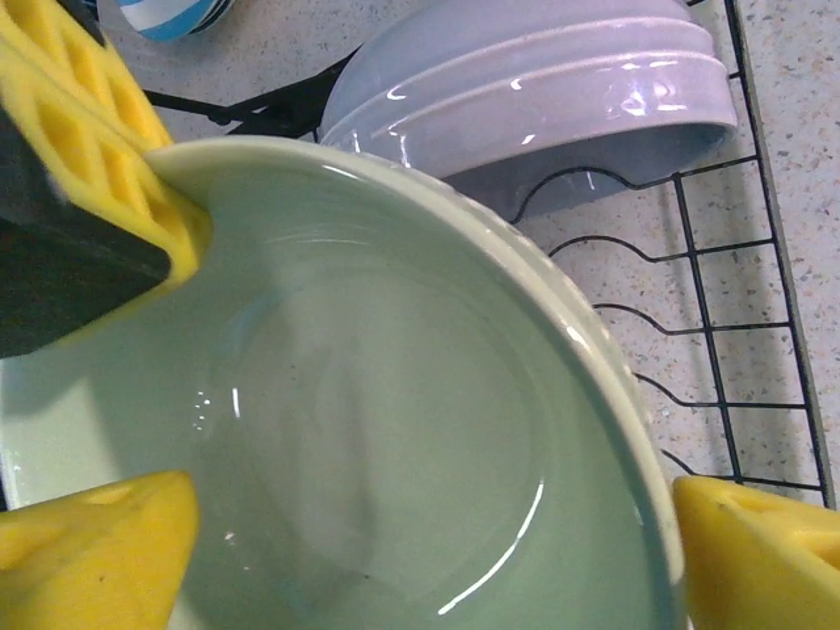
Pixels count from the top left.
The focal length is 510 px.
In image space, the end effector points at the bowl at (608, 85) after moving up.
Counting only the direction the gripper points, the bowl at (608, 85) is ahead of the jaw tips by 0.073 m.
